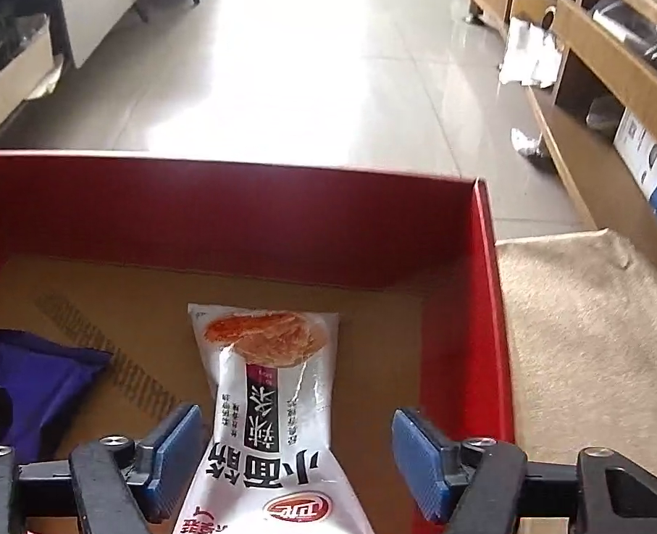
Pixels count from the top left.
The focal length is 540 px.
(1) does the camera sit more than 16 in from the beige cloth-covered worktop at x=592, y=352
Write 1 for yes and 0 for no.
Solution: 0
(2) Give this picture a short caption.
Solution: Gripper reaching for a snack packet in a box
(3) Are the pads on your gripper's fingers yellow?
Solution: No, they're blue.
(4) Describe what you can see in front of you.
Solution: An open red-sided box holds a white snack packet with Chinese writing between two gripper fingers and a purple packet to the left, with a shiny tiled floor and wooden shelving beyond.
